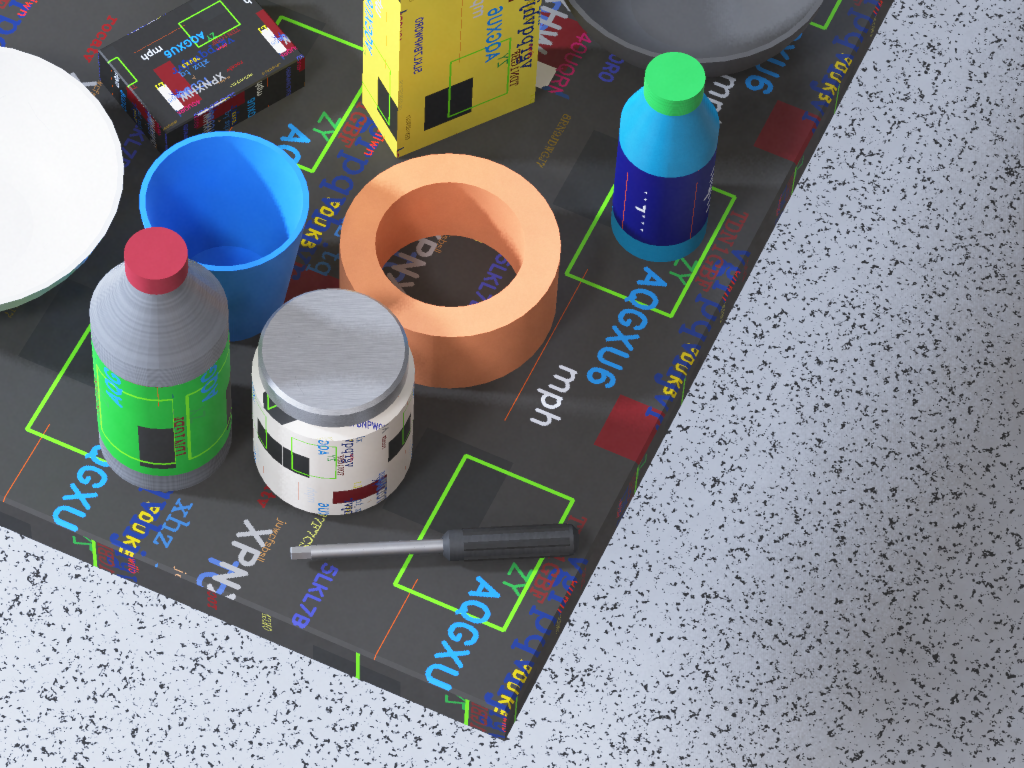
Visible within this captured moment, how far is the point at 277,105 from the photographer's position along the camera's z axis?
7.900 ft

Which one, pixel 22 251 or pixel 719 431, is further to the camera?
pixel 719 431

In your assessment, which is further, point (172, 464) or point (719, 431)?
point (719, 431)

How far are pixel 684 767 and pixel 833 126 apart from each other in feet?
1.761

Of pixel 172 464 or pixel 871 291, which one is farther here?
pixel 871 291

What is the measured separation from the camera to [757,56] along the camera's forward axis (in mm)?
2377

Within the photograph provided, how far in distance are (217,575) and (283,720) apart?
795 millimetres

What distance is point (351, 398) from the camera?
2.199 metres

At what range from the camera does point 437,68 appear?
2.342 m

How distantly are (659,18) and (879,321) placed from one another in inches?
32.20

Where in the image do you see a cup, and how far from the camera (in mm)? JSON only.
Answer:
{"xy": [232, 217], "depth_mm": 2338}

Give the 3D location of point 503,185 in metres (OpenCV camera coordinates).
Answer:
(-0.004, -0.101, 2.327)

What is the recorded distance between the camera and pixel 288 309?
2225 millimetres

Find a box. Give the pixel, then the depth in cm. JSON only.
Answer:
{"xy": [201, 69], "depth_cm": 238.5}

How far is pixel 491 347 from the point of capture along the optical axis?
2.294 meters

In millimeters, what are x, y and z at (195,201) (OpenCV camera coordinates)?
(-161, -93, 2323)

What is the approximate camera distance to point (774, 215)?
2396mm

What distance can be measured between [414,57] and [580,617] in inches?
32.95

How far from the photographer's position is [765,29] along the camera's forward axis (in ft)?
7.988
